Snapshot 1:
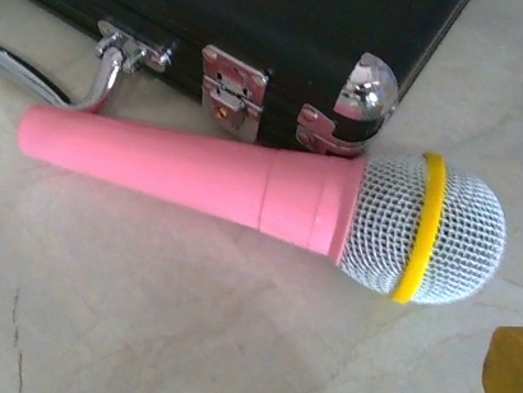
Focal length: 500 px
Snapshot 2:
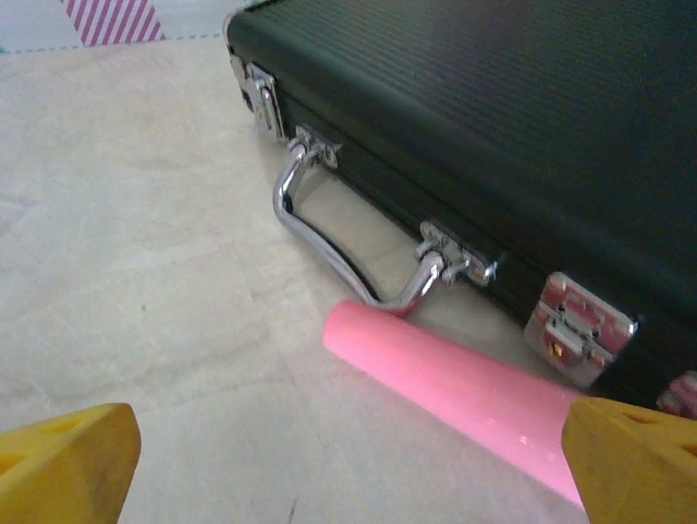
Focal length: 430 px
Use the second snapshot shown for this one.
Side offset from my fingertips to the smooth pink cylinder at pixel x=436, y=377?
right: 2.9 cm

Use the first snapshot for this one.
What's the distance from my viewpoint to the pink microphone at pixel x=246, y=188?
17.2 cm

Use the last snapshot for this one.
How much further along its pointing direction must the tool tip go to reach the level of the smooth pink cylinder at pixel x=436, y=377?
4.1 cm

